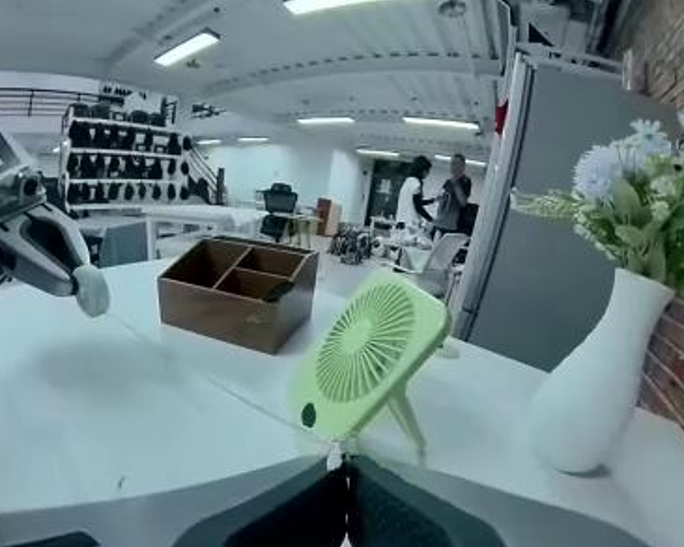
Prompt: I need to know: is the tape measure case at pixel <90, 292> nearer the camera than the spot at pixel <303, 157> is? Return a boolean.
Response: True

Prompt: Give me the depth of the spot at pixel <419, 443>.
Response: 0.7 feet.

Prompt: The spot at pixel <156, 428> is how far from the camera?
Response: 0.7 feet.

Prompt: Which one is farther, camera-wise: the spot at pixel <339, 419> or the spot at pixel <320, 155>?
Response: The spot at pixel <320, 155>.

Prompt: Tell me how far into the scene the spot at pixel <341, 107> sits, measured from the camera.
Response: 14.5 feet.

